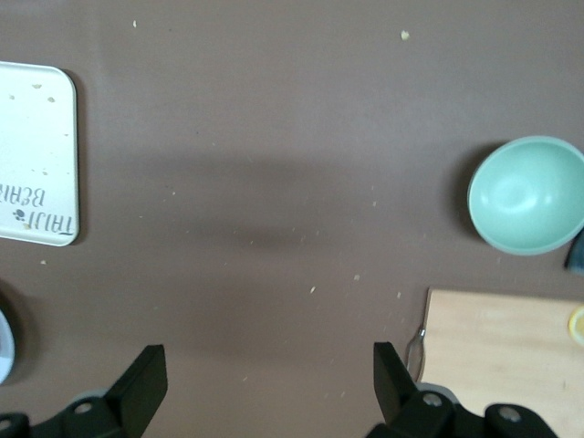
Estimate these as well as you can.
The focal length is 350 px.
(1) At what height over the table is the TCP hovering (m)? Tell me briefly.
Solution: The drop is 0.340m.
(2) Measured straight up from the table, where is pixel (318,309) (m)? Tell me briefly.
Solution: It's 0.000m up.
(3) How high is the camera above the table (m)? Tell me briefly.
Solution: It's 0.486m up.
